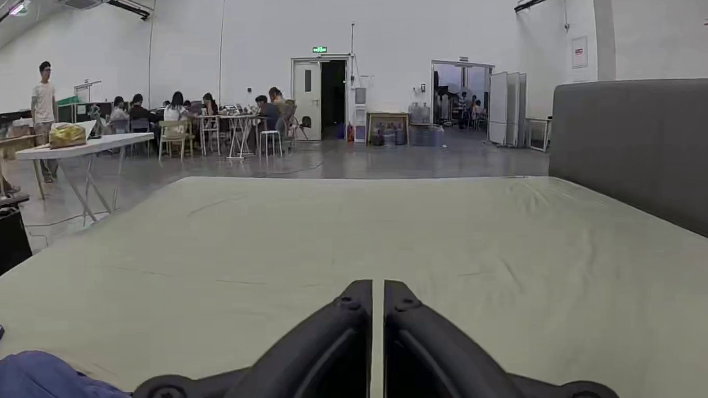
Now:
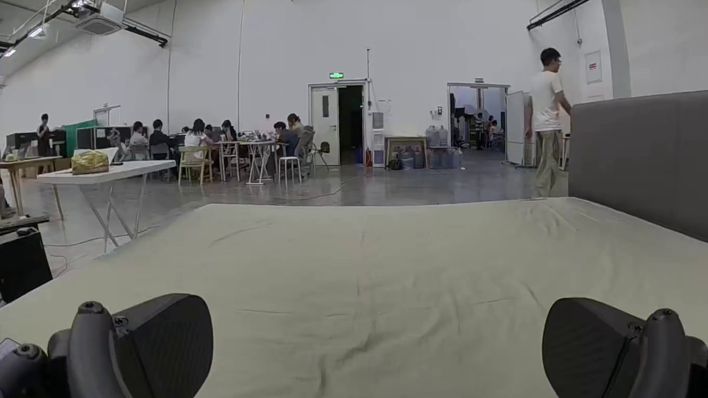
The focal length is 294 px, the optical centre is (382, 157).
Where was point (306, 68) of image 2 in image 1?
[289, 42]
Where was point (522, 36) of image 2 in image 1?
[508, 17]
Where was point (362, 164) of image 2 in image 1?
[343, 139]
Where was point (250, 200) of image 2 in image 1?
[230, 174]
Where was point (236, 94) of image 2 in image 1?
[217, 68]
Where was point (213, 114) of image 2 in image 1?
[191, 86]
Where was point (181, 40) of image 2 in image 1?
[163, 13]
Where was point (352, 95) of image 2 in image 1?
[335, 69]
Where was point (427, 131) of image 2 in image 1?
[409, 108]
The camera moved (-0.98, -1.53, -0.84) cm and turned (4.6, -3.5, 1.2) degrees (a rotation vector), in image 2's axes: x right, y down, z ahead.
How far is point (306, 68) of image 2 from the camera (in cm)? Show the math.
Match in image 1: (289, 42)
Lens distortion: too large to triangulate
Depth ≈ 718.4 cm
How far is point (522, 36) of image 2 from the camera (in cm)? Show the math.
Match in image 1: (508, 17)
Lens distortion: too large to triangulate
Depth ≈ 723.0 cm
